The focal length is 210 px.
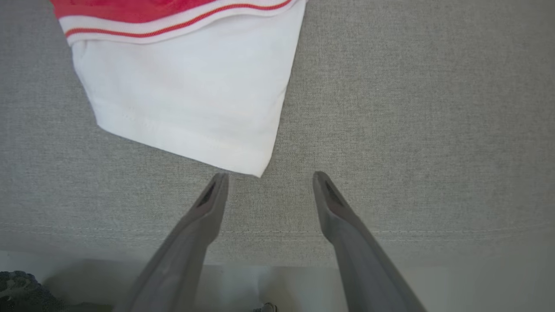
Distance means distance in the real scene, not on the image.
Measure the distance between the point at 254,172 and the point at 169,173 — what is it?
57 mm

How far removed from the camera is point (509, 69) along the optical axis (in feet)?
0.480

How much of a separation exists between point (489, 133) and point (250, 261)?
187 millimetres

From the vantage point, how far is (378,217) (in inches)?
5.65

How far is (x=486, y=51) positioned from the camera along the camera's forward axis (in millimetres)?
148

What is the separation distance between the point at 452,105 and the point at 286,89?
0.374 feet

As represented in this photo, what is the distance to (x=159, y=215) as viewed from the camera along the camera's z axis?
0.144 metres

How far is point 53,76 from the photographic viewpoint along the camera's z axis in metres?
0.144

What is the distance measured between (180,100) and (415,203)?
0.549ft

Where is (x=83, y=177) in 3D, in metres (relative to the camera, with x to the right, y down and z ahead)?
(-0.133, 0.016, 0.142)

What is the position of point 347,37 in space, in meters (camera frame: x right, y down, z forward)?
(0.049, -0.081, 0.145)

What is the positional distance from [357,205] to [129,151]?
15.7cm

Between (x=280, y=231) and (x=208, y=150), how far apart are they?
7.3cm

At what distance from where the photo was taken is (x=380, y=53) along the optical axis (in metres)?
0.144

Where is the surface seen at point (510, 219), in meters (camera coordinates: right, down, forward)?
(0.165, 0.046, 0.141)

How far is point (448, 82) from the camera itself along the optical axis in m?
0.143

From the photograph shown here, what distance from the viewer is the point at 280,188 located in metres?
0.141

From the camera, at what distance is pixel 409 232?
14.5 centimetres
